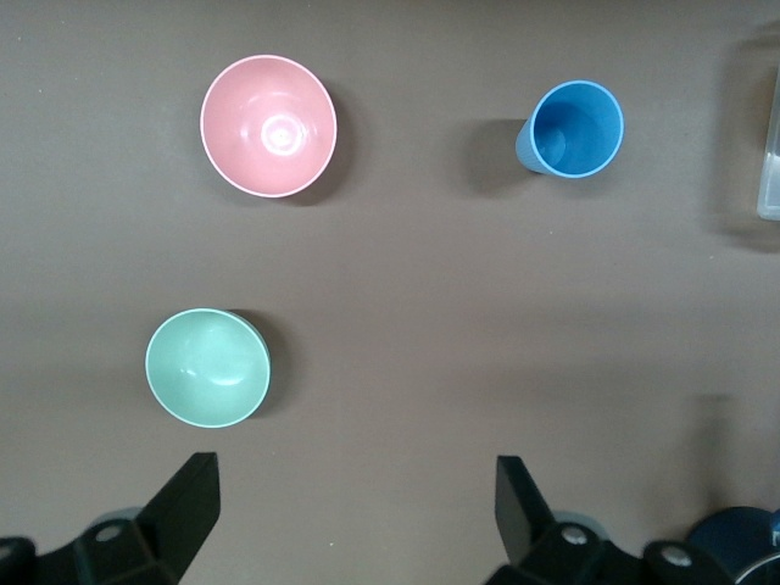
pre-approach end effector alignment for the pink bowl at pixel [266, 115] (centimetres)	12 left, 21 up
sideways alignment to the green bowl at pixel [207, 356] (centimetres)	21 left
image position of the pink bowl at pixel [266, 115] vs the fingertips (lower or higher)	higher
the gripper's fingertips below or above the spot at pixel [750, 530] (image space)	above
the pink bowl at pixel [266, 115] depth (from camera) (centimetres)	50
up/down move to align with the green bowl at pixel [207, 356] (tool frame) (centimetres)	6 down
